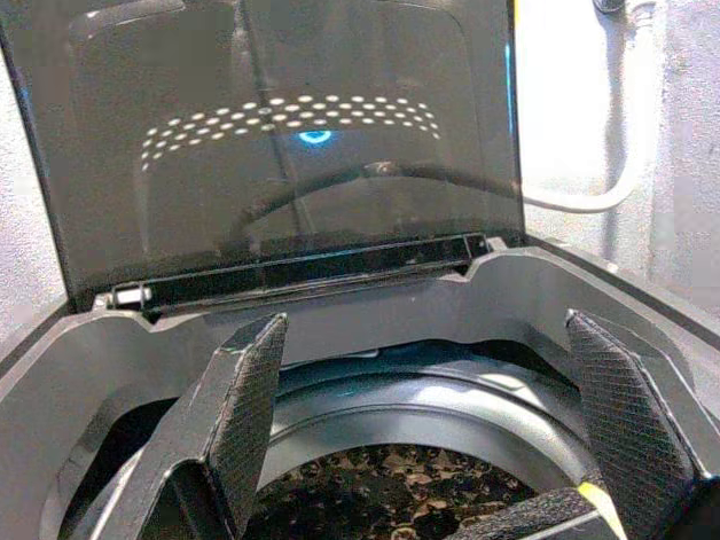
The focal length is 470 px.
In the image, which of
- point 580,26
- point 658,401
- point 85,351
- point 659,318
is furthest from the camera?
point 580,26

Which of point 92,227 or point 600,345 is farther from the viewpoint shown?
point 92,227

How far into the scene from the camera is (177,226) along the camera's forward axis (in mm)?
415

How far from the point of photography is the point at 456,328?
17.69 inches

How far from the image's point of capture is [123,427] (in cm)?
38.8

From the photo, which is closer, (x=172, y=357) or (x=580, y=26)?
(x=172, y=357)

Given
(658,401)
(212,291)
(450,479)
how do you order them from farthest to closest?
1. (450,479)
2. (212,291)
3. (658,401)

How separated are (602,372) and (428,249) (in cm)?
35.2

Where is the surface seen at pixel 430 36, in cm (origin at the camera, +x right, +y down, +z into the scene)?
(6.2, -20.8, 40.5)

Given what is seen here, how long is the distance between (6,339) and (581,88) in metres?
0.716

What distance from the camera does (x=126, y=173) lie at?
392mm

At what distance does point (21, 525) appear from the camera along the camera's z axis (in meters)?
0.251

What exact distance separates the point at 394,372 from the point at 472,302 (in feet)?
0.427

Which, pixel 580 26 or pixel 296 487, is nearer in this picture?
pixel 296 487

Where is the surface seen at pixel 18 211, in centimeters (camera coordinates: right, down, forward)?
(-39.4, -6.8, 53.2)

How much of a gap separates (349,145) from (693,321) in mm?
299

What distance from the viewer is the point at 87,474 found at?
0.336 m

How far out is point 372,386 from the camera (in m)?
0.513

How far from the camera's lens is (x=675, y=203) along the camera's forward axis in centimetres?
67.0

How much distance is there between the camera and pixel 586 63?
63.4 centimetres

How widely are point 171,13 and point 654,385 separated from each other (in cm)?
41.2

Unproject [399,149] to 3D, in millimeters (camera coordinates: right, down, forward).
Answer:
(37, -114, 434)

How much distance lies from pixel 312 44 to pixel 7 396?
338mm
